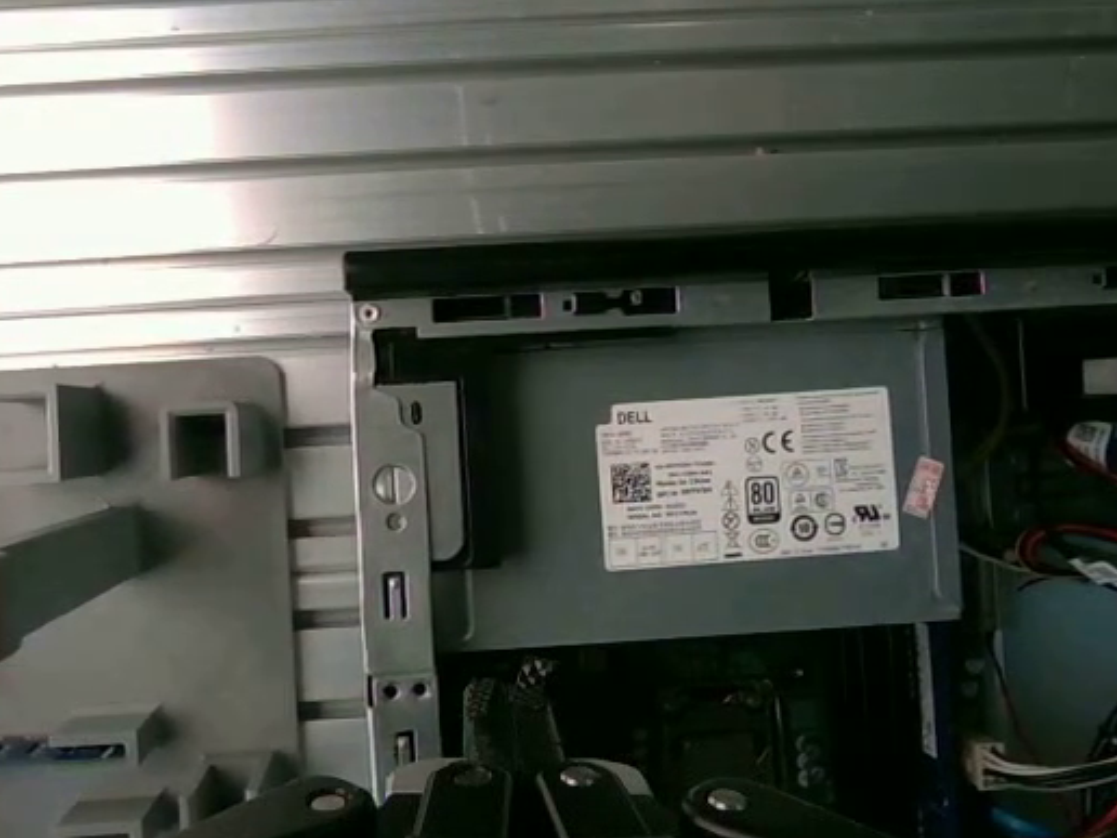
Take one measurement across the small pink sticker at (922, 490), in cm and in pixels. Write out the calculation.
Physical size ≈ 1.5 cm
Endpoints: (914, 516), (933, 460)
Size in pixels = √((933 − 914)² + (516 − 460)²) = 59 px
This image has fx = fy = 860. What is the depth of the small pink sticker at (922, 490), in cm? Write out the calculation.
Depth = focal length × physical size ÷ size in pixels = 860 × 1.5 ÷ 59 = 21.9 cm
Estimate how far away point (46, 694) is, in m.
0.363
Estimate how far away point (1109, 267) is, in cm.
21.4
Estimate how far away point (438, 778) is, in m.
0.107
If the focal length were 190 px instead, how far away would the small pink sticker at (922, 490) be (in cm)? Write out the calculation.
Depth = focal length × physical size ÷ size in pixels = 190 × 1.5 ÷ 59 = 4.8 cm
